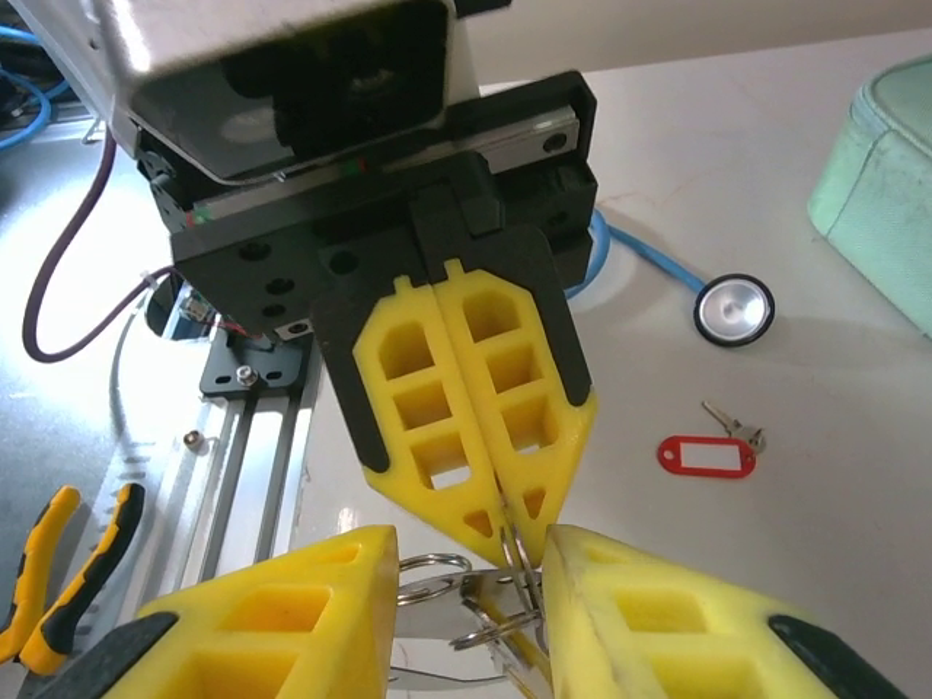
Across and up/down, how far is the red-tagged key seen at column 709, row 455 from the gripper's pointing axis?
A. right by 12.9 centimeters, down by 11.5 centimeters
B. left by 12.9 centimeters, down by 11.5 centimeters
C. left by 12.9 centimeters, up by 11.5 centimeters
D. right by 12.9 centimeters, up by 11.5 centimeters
A
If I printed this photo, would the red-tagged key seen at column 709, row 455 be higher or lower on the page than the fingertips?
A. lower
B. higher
B
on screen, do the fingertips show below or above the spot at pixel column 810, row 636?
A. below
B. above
B
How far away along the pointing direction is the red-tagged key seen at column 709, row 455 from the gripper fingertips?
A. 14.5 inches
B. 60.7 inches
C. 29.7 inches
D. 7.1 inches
D
